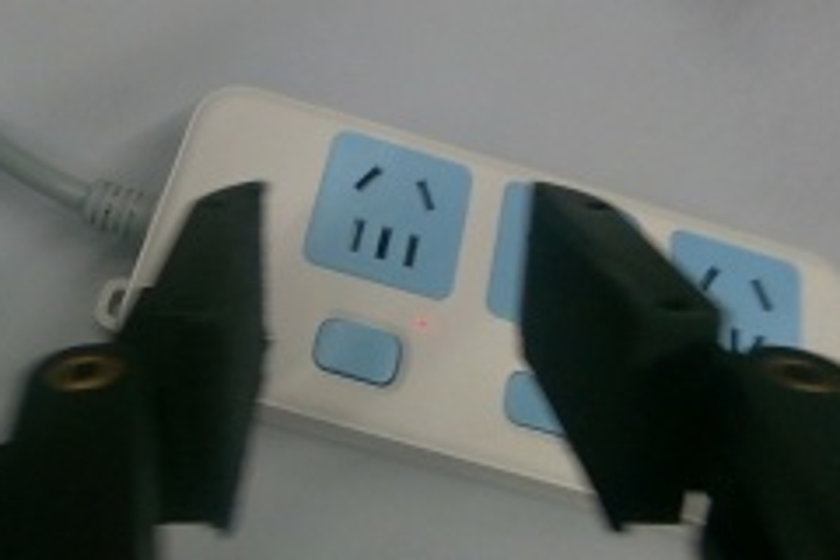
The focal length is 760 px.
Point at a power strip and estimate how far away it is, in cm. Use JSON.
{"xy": [397, 376], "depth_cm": 15.9}
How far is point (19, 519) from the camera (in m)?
0.055
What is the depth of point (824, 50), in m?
0.252
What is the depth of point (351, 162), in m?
0.176
